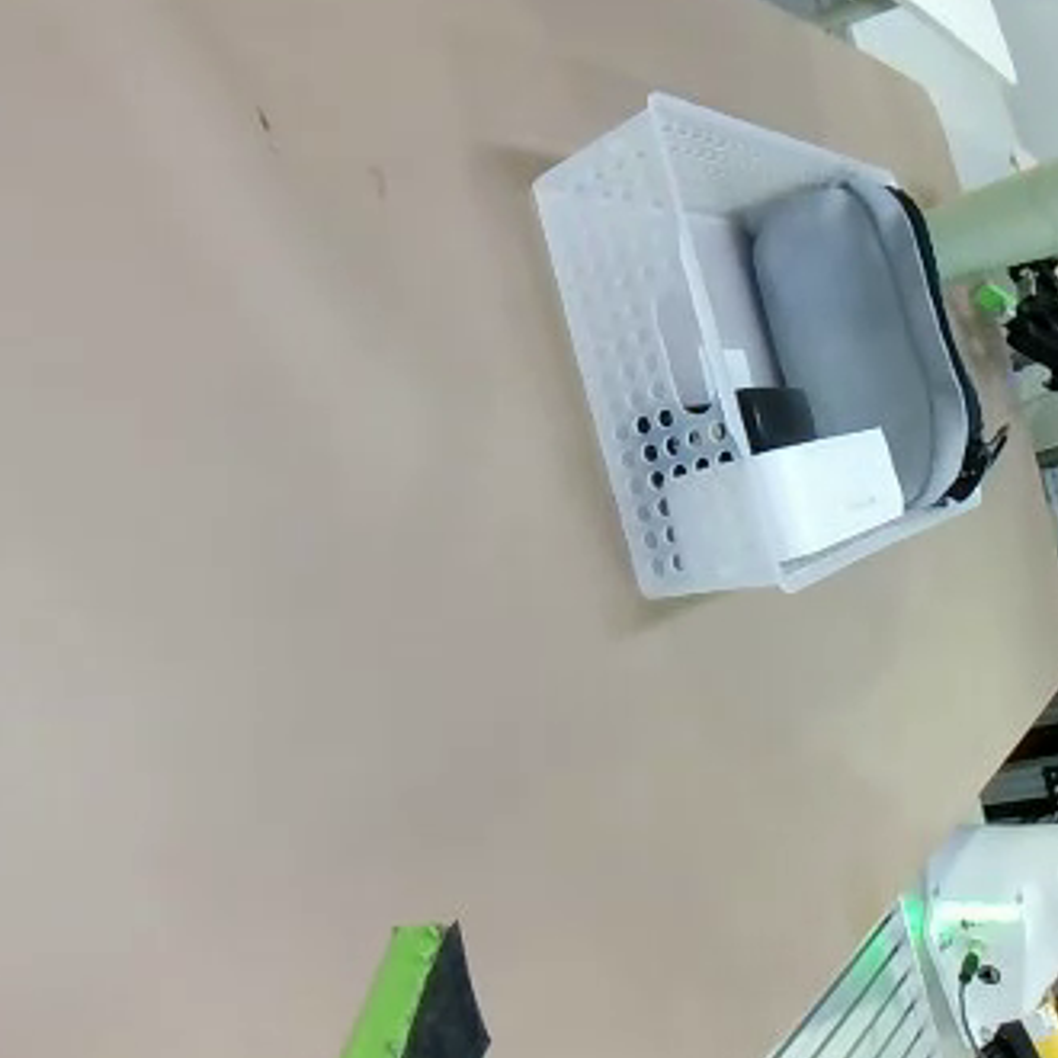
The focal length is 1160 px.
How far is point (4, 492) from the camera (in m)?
0.268
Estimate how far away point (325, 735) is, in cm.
34.8
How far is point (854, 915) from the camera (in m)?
0.614
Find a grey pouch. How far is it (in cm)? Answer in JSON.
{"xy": [844, 254], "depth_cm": 62.5}
